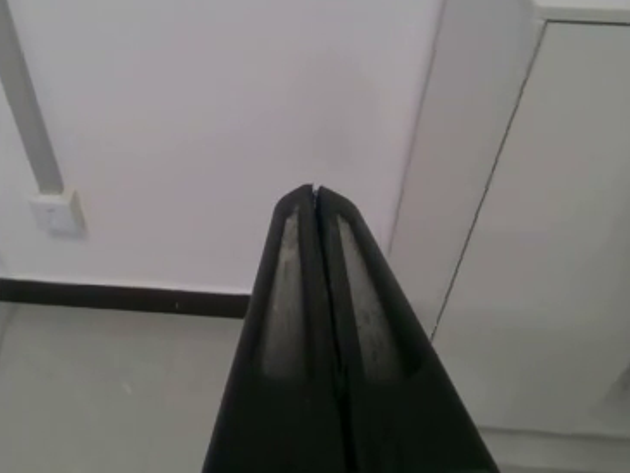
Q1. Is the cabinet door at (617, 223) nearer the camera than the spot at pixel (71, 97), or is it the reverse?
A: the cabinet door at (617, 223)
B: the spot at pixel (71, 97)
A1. A

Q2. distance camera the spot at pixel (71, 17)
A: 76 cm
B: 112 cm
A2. A

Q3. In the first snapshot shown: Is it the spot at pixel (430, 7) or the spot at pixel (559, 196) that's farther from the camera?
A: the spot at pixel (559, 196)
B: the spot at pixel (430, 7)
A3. B

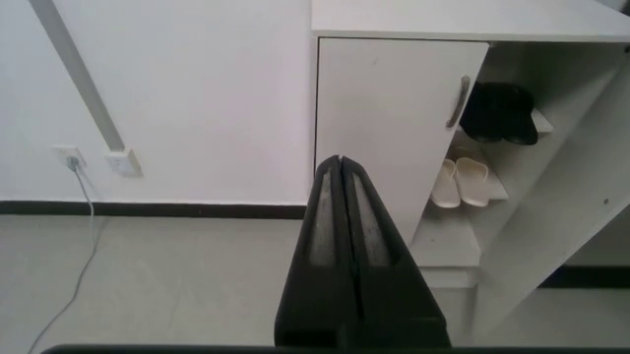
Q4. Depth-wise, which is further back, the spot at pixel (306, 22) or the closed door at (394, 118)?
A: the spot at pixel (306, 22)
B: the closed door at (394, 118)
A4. A

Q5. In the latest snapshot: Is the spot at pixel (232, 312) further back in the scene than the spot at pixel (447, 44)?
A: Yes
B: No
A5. A

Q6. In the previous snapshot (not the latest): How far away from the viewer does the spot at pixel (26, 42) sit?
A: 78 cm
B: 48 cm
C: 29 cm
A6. A

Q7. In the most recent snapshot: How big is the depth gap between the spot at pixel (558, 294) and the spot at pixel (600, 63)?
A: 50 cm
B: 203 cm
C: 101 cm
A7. A

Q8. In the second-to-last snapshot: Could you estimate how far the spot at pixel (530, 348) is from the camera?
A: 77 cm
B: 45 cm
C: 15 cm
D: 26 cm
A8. A

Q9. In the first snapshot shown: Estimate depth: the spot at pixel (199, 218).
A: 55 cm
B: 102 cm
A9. B

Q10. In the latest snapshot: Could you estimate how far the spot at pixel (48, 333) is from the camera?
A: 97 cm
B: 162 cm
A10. A

